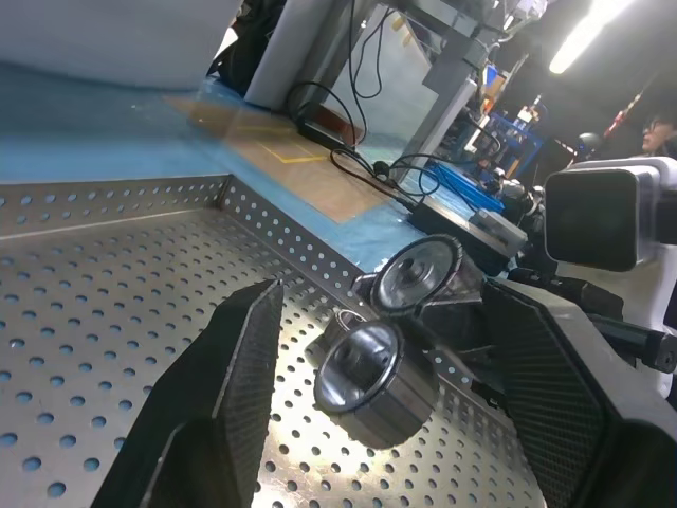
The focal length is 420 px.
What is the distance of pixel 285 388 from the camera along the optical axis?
26.2 centimetres

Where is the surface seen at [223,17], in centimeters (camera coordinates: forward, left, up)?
(69.4, 19.6, 40.5)

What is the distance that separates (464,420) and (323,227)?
30.0 cm

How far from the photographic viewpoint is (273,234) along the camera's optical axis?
414mm

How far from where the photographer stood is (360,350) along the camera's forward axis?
0.423 ft

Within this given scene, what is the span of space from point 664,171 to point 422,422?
14.6cm

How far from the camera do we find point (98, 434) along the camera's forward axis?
17.9 cm

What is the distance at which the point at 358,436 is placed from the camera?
0.117m

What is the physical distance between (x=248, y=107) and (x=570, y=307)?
912 millimetres

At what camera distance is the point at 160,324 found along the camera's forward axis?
9.88 inches

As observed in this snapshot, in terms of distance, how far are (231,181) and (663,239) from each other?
35.7 cm

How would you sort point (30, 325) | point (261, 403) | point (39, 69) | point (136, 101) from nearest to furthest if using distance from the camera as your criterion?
point (261, 403) → point (30, 325) → point (39, 69) → point (136, 101)

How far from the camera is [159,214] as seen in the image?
1.164 feet

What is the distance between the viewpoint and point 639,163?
0.175 metres

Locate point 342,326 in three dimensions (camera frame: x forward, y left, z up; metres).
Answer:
(0.318, -0.002, -0.055)

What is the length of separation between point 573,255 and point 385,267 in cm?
9.0

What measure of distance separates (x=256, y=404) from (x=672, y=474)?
0.215ft

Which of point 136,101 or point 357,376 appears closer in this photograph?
point 357,376

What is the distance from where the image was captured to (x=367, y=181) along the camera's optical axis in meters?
0.869

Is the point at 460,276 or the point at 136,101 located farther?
the point at 136,101

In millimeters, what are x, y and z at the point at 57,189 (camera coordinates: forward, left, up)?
(257, 177, 41)

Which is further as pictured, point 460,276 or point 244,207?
point 244,207

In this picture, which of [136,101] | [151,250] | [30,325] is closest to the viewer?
[30,325]
